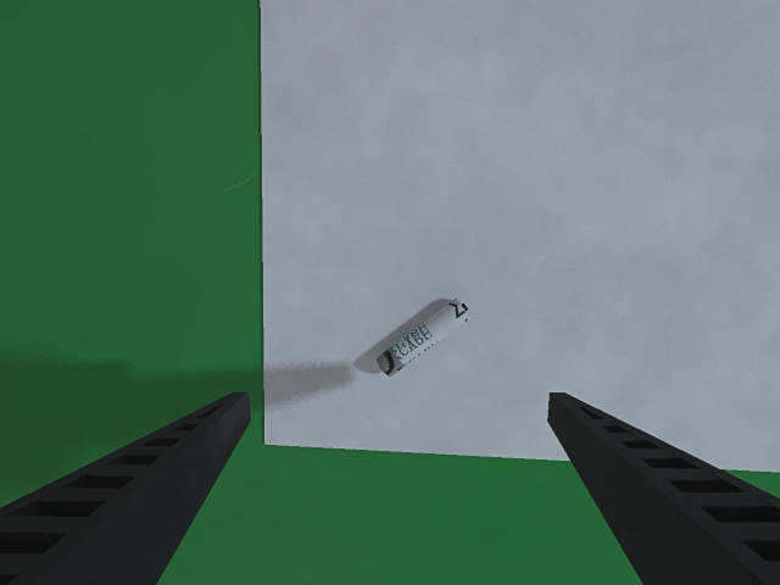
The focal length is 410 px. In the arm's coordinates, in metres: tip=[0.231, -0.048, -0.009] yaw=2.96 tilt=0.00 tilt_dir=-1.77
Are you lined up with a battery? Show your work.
Battery: at (423, 338)
Going straight down, the gripper lands at: (398, 355)
Error right in the image ≈ 0.011 m
Error up in the image ≈ 0.007 m
Image right, in the arm's axes = (cos(yaw), sin(yaw)) = (cos(2.96), sin(2.96)) = (-0.984, 0.181)
Image up, in the arm's axes = (-sin(yaw), cos(yaw)) = (-0.181, -0.984)
Move = error right × image right + error up × image up = 0.011 × (-0.984, 0.181) + 0.007 × (-0.181, -0.984) = (-0.012, -0.005) m
New position = tip + move = (0.231, -0.048) + (-0.012, -0.005) = (0.219, -0.053) m
Distance to move = √((-0.012)² + (-0.005)²) = 0.013 m
Lined up (within 0.02 m)? 0.013 < 0.02, so yes
